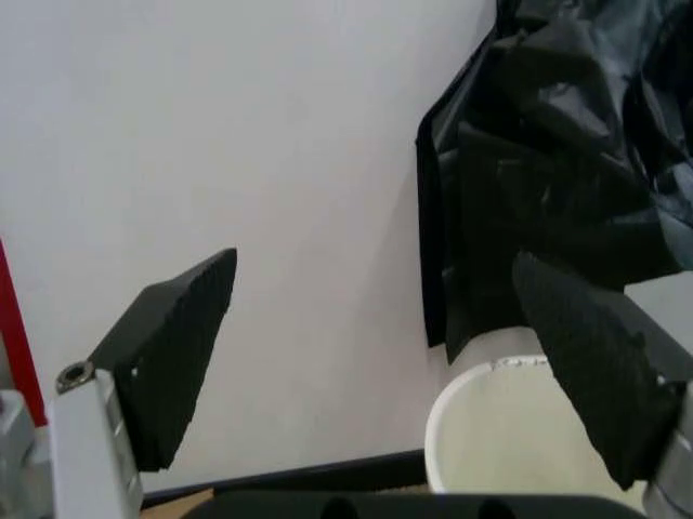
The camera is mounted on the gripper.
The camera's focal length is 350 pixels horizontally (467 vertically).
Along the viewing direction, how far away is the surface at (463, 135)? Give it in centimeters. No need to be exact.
47 cm
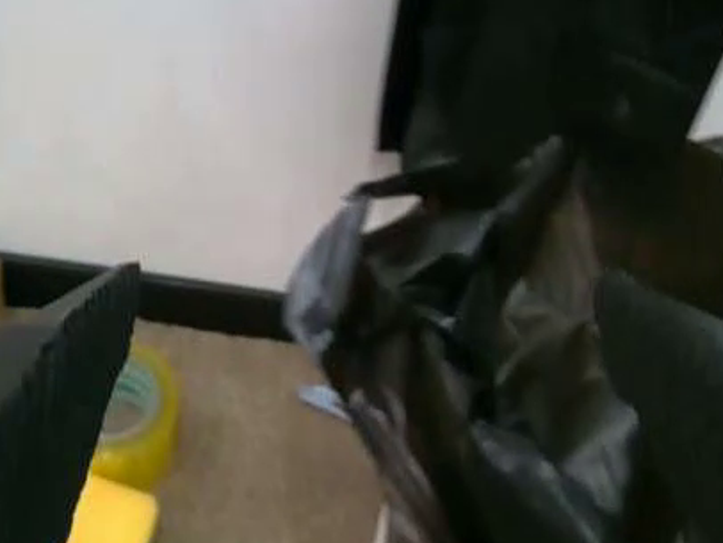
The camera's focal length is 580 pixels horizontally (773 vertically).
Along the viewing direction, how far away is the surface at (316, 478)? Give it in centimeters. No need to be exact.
58 cm
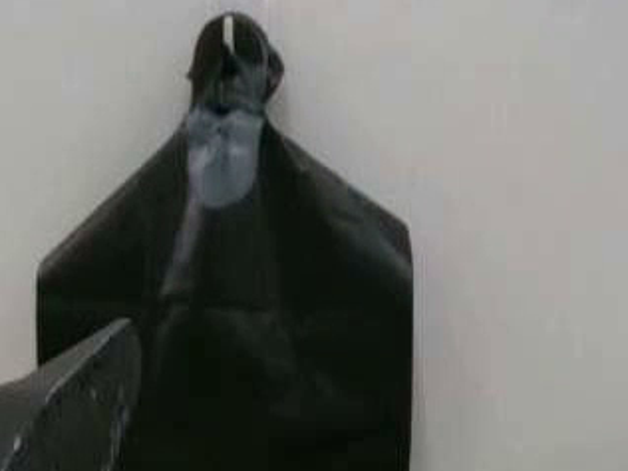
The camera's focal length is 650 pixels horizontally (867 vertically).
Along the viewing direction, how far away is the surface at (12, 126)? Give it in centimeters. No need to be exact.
59 cm
